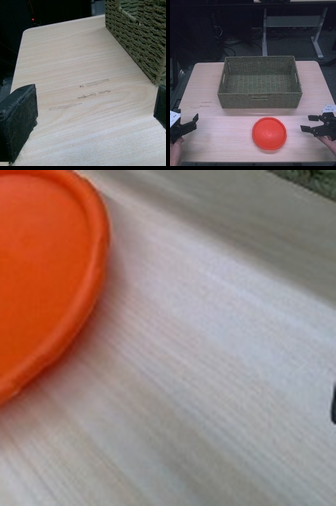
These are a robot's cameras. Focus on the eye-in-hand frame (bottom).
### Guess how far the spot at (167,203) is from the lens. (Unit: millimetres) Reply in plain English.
The distance between the lens and the spot at (167,203) is 240 millimetres.

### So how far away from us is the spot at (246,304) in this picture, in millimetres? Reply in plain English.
The range from the camera to the spot at (246,304) is 205 millimetres.

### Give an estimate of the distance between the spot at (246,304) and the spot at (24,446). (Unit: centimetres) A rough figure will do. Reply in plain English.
The 3D distance between the spot at (246,304) and the spot at (24,446) comes to 10 centimetres.

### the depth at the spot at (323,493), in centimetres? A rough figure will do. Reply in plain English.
The estimated depth of the spot at (323,493) from the camera is 17 centimetres.

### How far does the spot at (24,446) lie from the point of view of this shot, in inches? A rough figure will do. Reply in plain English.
The spot at (24,446) has a depth from the camera of 8 inches.

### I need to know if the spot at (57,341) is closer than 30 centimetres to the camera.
Yes.

